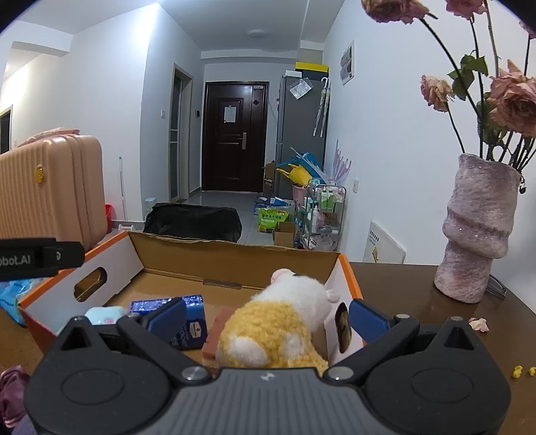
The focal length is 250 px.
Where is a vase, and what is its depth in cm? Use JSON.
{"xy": [481, 209], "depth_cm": 26.8}
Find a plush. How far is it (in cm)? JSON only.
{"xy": [268, 333], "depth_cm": 14.6}
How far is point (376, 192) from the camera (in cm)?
125.0
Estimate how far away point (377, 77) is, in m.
1.11
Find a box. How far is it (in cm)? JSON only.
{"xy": [283, 234], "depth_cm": 198.4}
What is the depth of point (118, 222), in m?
2.50
